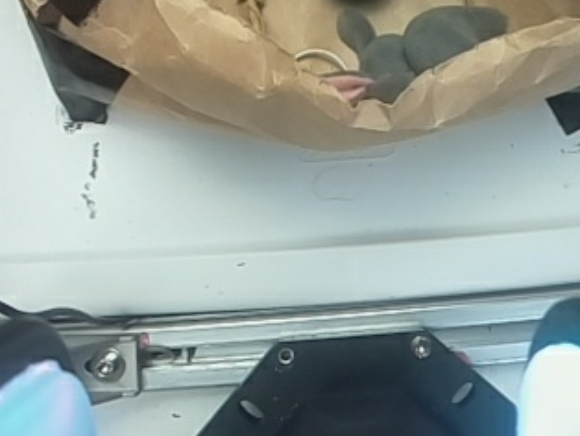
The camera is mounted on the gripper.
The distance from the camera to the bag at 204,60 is 168 millimeters.
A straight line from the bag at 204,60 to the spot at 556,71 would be 102 millimeters long.
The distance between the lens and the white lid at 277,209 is 293 millimeters.
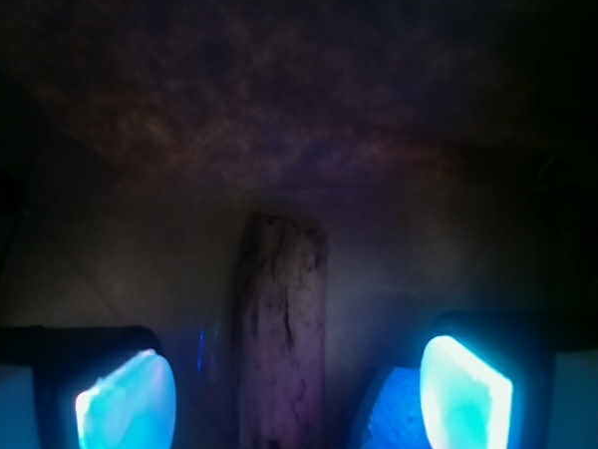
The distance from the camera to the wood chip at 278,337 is 72 millimeters.
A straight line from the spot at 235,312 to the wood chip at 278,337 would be 12 millimeters long.
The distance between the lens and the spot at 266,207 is 91 millimeters.
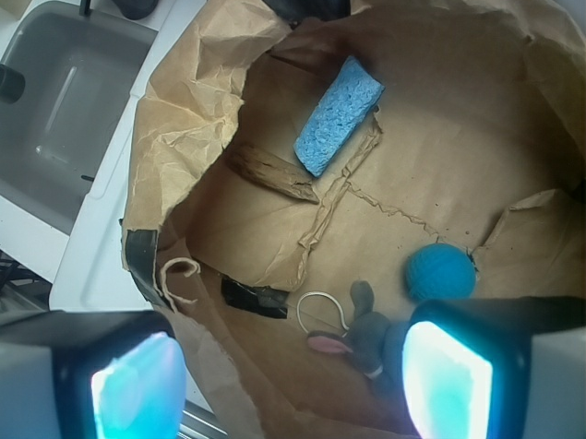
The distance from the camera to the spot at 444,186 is 213 millimeters.
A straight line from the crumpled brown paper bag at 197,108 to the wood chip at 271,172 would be 89 millimeters long.
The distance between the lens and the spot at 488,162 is 211 millimeters.
